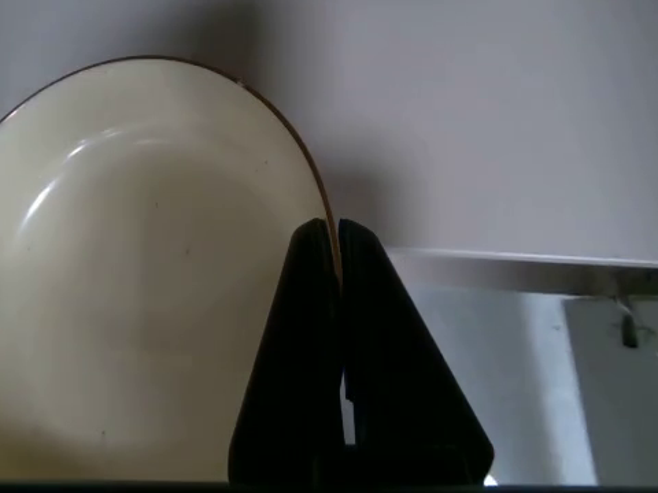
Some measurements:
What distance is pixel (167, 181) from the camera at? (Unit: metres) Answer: Somewhere near 0.166 metres.
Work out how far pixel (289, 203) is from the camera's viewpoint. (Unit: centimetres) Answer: Somewhere near 15.4 centimetres.
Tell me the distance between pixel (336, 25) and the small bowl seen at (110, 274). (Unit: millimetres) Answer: 144 millimetres or so.
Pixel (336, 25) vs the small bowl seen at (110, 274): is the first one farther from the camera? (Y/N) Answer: Y.
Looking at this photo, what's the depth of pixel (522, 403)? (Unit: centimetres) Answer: The depth is 56.5 centimetres.
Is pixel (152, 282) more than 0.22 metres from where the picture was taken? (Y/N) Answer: N.
